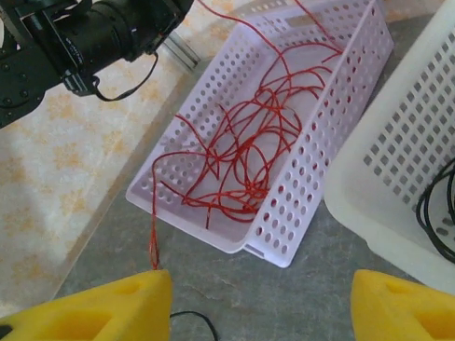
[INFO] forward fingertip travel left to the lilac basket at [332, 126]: 29.0 centimetres
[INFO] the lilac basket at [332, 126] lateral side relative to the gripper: right
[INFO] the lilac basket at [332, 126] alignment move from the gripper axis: right 7.5 centimetres, down 7.3 centimetres
